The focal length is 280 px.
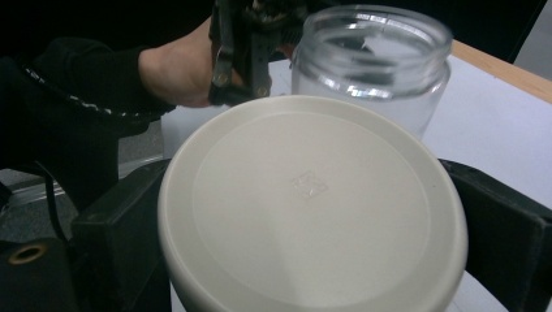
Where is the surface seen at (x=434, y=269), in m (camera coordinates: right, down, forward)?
(0.035, 0.025, 0.061)

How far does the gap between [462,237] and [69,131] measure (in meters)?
0.33

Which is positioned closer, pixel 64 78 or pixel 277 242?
pixel 277 242

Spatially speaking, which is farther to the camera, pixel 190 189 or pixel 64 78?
pixel 64 78

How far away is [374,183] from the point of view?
7.6cm

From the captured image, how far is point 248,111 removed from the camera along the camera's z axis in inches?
3.57

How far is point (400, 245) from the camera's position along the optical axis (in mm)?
66

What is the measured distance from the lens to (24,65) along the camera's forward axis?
0.828 ft

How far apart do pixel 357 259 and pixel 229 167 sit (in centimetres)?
4.0

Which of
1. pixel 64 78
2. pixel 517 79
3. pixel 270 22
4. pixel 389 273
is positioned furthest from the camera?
pixel 517 79

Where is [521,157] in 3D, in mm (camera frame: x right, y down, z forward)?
(271, 3, 310)

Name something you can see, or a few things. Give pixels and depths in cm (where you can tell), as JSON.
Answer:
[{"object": "lid", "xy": [313, 209], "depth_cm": 7.1}, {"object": "jar", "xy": [374, 66]}]

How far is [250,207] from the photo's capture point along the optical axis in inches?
2.78

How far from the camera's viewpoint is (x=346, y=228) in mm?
68

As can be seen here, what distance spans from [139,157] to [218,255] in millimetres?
1499

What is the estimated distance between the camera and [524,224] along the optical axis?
2.44 inches

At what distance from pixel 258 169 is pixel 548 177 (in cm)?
35.3

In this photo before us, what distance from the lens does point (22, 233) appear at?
3.833 feet
